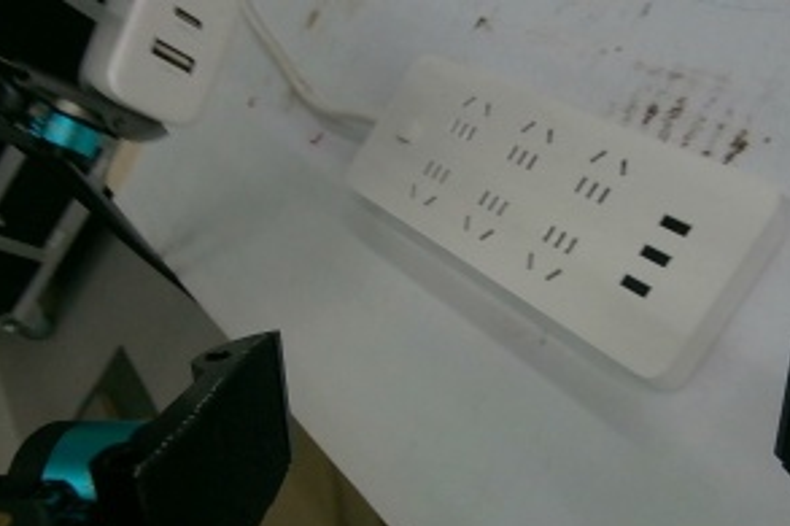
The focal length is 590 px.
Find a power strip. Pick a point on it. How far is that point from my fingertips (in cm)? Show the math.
Where the fingertips would meet: pixel (516, 368), depth ~ 11.2 cm
Power strip: pixel (624, 233), depth ~ 23.6 cm
Ahead = object depth - fingertip depth = 23.6 - 11.2 = 12.4 cm
Right of the fingertips ~ 5.3 cm
Down from the fingertips ~ -4.5 cm
Straight-line distance = sqrt(ahead**2 + right**2 + down**2) = sqrt(12.4**2 + 5.3**2 + (-4.5)**2) = 14.2 cm
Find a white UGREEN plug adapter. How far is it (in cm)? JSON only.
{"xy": [155, 47], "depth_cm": 17.9}
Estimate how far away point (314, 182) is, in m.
0.392
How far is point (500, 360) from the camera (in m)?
0.284
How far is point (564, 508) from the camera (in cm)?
24.9
